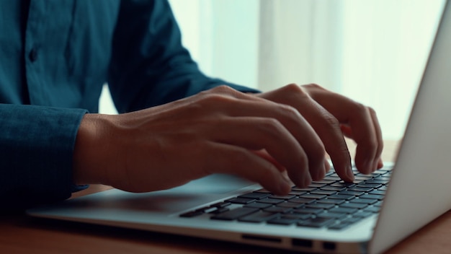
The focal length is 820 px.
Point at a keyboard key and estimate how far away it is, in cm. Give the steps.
Location: (235, 213)
Opposite edges: (211, 218), (258, 209)
Span in the image = √((258 - 211)² + (218 - 209)²) = 48 px
Real span ≈ 2.9 cm
Distance from the camera = focal length · real span / span in the image = 820 · 2.9 / 48 = 49.5 cm
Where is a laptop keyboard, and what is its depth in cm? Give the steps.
Location: (307, 203)
Opposite edges: (180, 216), (385, 193)
Span in the image = √((385 - 180)² + (216 - 193)²) = 206 px
Real span ≈ 13.2 cm
Distance from the camera = focal length · real span / span in the image = 820 · 13.2 / 206 = 52.5 cm
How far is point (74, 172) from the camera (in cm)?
57.4
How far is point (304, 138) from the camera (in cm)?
55.7
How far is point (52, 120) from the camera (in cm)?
58.1
